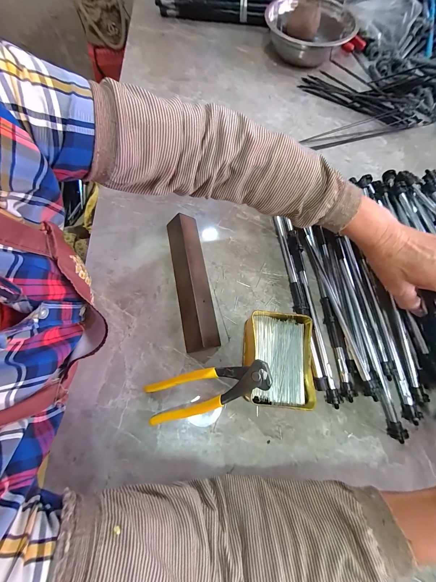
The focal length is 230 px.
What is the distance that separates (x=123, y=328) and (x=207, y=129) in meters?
0.28

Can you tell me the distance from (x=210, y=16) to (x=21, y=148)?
29.49 inches

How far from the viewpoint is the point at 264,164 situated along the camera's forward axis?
252mm

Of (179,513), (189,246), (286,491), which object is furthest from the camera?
(189,246)

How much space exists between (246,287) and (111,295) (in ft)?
0.69

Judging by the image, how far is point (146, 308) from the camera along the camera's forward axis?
0.35 m

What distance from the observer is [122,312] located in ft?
1.15

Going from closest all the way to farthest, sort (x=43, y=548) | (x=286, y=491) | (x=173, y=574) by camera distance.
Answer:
(x=43, y=548), (x=173, y=574), (x=286, y=491)

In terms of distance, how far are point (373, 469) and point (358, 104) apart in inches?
26.09

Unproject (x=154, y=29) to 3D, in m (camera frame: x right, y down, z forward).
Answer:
(-0.159, -0.657, 0.586)

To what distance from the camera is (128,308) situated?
353 mm

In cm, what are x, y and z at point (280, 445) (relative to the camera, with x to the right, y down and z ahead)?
(7.9, 19.5, 29.3)

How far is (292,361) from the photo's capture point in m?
0.30

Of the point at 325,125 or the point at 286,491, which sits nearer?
the point at 286,491

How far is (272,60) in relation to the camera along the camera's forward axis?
559 millimetres

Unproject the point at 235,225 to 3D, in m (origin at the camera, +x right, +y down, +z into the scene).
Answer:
(0.031, -0.114, 0.405)

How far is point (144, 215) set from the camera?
1.335 ft

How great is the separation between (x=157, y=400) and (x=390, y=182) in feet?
1.67

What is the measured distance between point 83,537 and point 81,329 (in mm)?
200

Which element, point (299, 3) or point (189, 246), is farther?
point (299, 3)

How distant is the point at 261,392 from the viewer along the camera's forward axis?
280mm

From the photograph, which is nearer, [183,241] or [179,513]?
[179,513]

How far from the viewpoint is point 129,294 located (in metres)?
0.36
